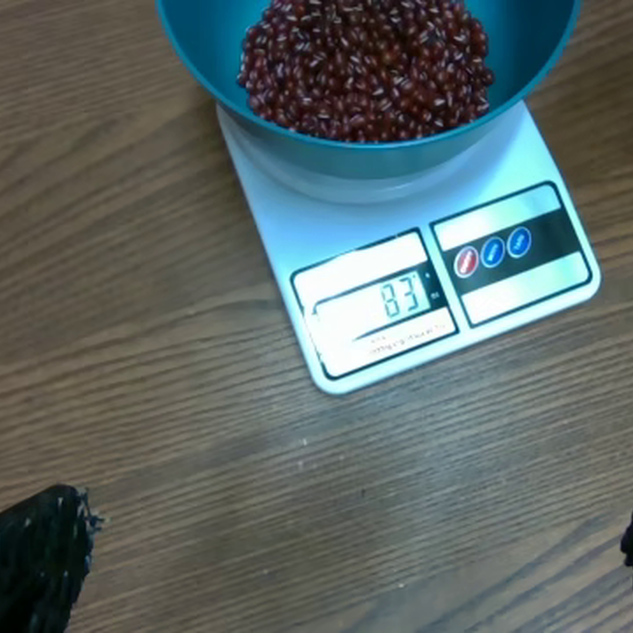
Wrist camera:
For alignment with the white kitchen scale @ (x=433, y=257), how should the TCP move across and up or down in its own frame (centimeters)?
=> In the end effector's frame, pointing the fingers straight at the white kitchen scale @ (x=433, y=257) calls for a shift of 3.2 cm right and 2.5 cm down.
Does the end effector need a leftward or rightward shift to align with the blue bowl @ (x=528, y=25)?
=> That's right.
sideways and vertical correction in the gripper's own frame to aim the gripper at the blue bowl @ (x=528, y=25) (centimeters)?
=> The sideways and vertical offset from the gripper's axis to the blue bowl @ (x=528, y=25) is 7.1 cm right and 7.8 cm up.
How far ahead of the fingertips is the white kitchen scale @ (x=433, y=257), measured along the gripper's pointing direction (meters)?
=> The white kitchen scale @ (x=433, y=257) is 0.194 m ahead.
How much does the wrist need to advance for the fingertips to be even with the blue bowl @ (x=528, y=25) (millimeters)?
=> 211 mm in the pointing direction.
